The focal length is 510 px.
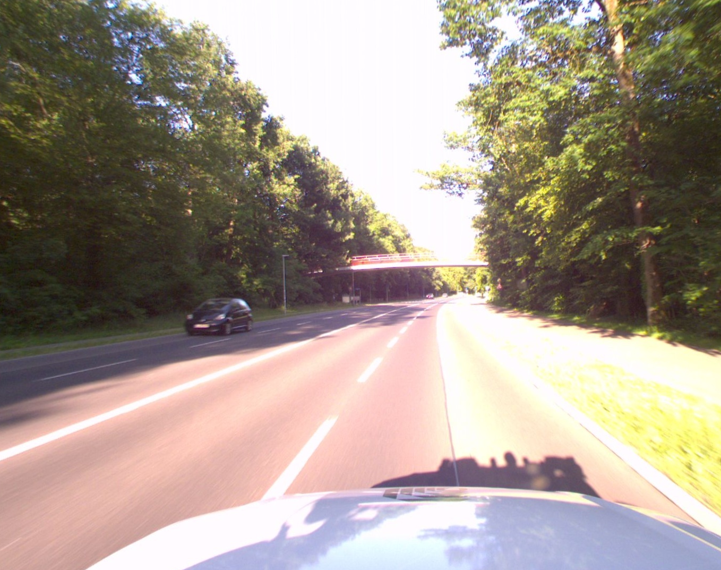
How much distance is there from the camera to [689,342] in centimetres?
1262

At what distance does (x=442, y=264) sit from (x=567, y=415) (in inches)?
2626

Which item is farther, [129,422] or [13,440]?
[129,422]

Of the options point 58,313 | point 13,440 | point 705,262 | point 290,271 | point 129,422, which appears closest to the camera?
point 13,440

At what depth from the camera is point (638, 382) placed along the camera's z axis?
24.3ft

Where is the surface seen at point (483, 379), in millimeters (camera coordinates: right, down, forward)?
(2183, 1631, 8769)

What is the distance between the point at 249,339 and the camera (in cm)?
1773

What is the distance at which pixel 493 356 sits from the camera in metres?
12.0

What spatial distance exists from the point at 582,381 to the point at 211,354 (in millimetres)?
9163

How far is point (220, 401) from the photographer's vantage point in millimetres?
7566

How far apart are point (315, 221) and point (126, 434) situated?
59220mm

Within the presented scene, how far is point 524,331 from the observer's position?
16.8 m

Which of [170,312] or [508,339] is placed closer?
[508,339]

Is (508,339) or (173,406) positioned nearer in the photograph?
(173,406)

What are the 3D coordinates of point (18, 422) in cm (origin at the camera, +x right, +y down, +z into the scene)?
(-402, 163, 666)

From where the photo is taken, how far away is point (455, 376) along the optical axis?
9164mm

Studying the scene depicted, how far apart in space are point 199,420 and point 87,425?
1210 mm

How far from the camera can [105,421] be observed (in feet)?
21.5

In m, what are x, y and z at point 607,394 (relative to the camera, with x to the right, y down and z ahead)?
(3.48, 1.52, 6.85)

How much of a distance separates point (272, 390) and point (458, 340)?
29.5 feet

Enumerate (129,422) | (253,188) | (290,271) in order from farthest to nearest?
(290,271)
(253,188)
(129,422)

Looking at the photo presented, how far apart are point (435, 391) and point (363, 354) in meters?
5.47

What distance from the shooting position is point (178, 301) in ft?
121
